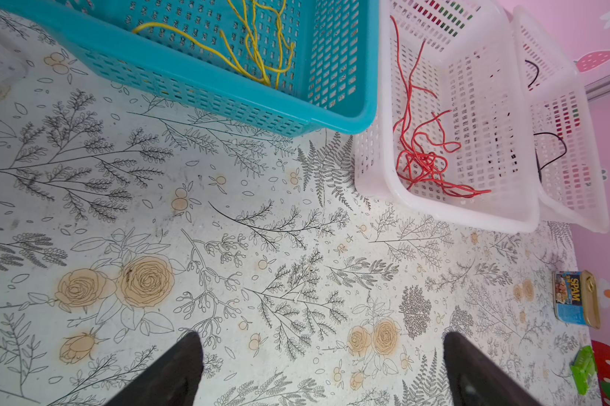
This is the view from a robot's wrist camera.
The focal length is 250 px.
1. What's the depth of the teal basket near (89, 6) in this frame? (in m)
0.208m.
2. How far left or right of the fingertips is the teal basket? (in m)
0.193m to the left.
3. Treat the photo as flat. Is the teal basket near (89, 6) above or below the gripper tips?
Above.
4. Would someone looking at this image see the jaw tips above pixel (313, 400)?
Yes.
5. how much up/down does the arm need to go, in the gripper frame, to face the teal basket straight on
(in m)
0.133m up.
